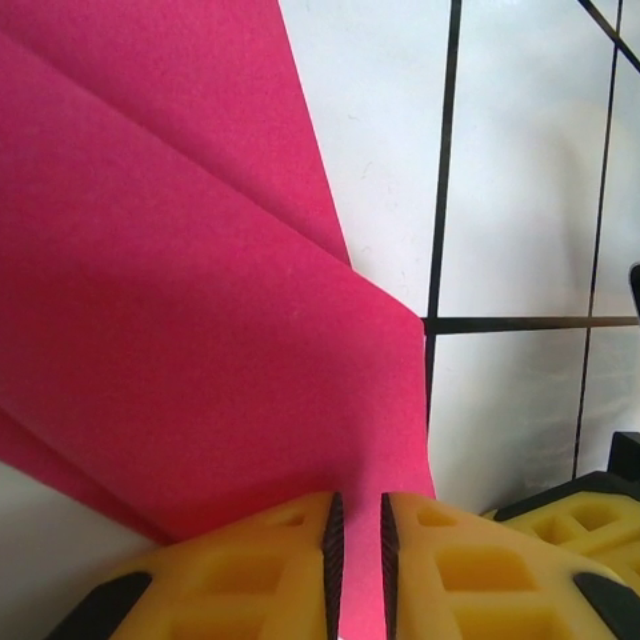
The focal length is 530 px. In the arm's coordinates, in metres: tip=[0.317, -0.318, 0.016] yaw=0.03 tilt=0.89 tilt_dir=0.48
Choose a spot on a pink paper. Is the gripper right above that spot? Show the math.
Pink paper: at (203, 360)
Where the gripper would land: (349, 510)
Error right in the image ≈ -0.029 m
Error up in the image ≈ 0.031 m
Image right, in the arm's axes = (cos(yaw), sin(yaw)) = (cos(0.03), sin(0.03)) = (1.000, 0.030)
Image up, in the arm's axes = (-sin(yaw), cos(yaw)) = (-0.030, 1.000)
Move = error right × image right + error up × image up = -0.029 × (1.000, 0.030) + 0.031 × (-0.030, 1.000) = (-0.030, 0.030) m
Goal = tip + move = (0.317, -0.318) + (-0.030, 0.030) = (0.287, -0.288) m
Distance to move = √((-0.030)² + 0.030²) = 0.042 m
Lined up (within 0.02 m)? 0.042 ≥ 0.02, so no
